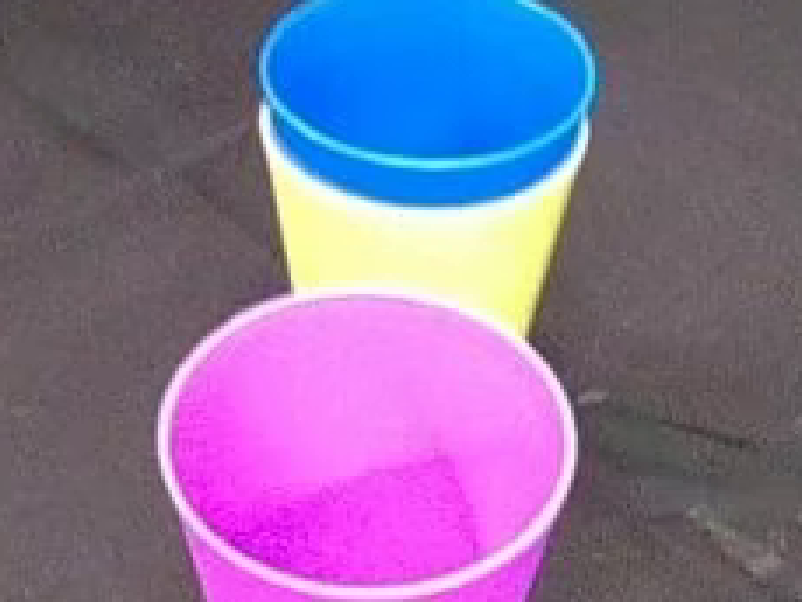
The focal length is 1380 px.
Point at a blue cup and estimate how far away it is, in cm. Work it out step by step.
Pixel: (418, 89)
Edge pixels: (264, 91), (593, 91)
Span in the image = 593 - 264 = 329 px
True span ≈ 6.4 cm
Depth = focal length × true span / span in the image = 1380 × 6.4 / 329 = 26.8 cm
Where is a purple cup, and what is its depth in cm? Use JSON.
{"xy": [365, 446], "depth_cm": 25.4}
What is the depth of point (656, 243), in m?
0.37
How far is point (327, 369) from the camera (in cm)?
24.2
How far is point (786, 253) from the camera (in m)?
0.37
